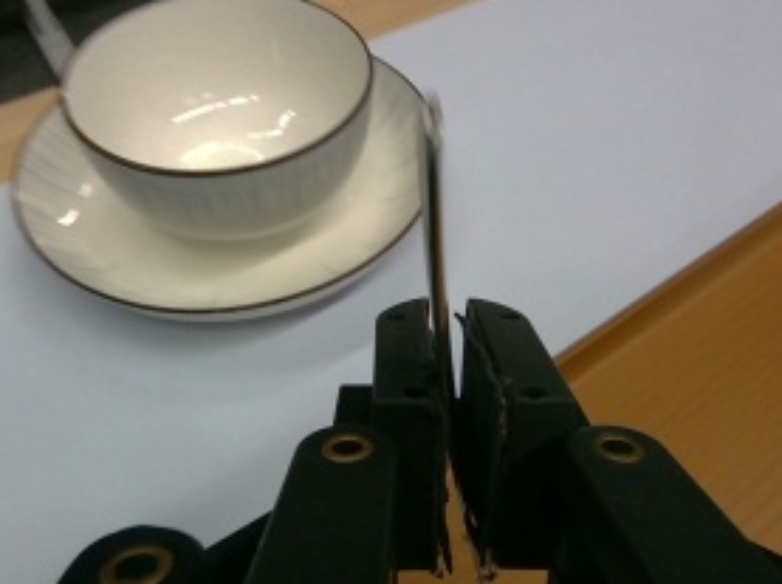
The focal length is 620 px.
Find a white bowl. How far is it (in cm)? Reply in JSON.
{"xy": [215, 86], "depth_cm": 26.4}
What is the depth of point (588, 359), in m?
0.23
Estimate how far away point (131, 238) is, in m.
0.26
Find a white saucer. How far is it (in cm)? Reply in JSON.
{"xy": [176, 277], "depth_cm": 25.1}
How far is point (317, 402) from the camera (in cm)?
23.1
